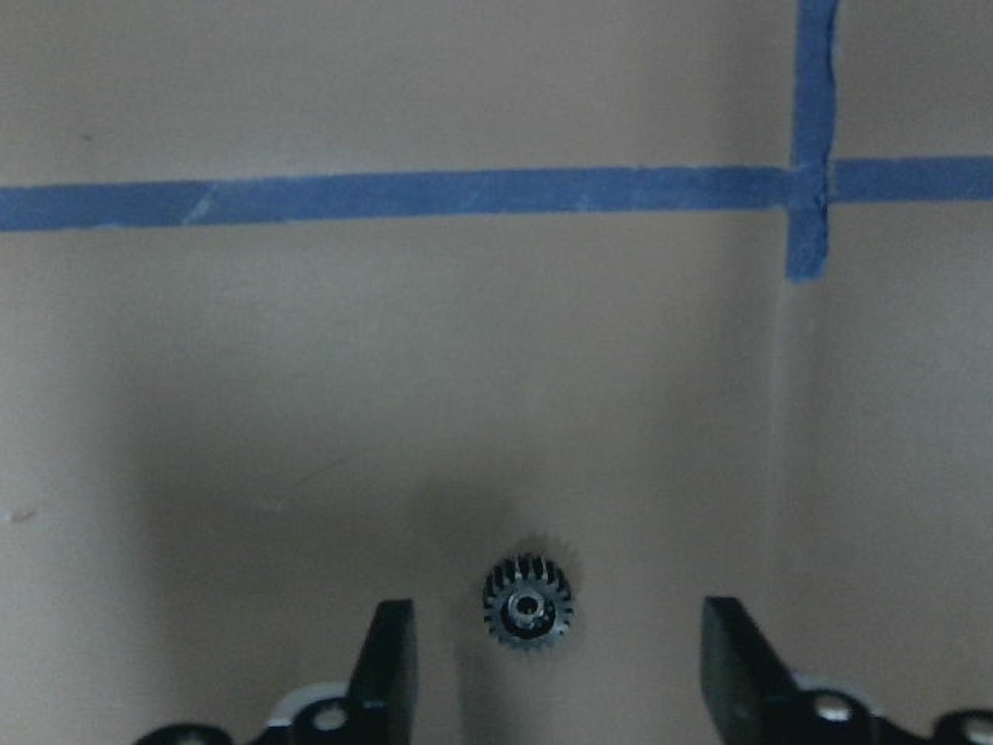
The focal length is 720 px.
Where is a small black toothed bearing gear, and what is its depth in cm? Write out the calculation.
Location: (525, 590)
Edge pixels: (522, 556), (532, 647)
Size in the image = √((532 - 522)² + (647 - 556)²) = 92 px
Actual size ≈ 2.2 cm
Distance from the camera = focal length · actual size / size in the image = 720 · 2.2 / 92 = 17.2 cm
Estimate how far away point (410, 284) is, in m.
0.168
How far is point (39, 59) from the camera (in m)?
0.158
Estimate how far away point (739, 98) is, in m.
0.162
